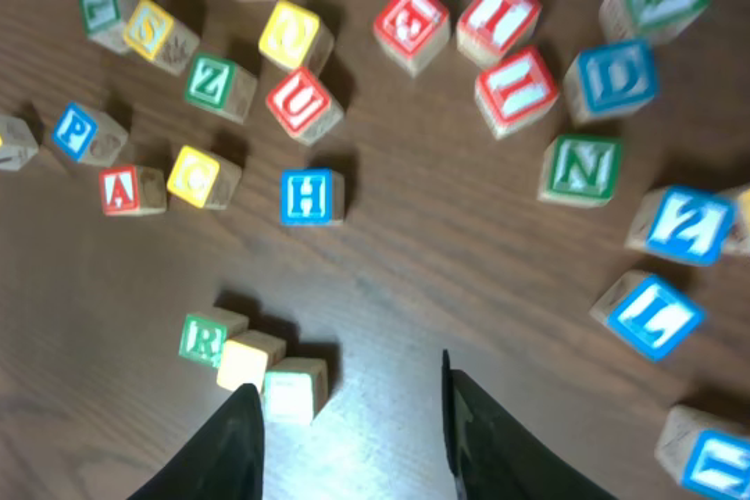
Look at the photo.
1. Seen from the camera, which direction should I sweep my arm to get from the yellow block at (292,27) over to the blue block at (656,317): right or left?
Right
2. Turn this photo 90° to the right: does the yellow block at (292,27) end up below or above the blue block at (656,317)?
Above
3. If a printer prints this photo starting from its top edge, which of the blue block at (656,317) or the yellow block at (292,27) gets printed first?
The yellow block
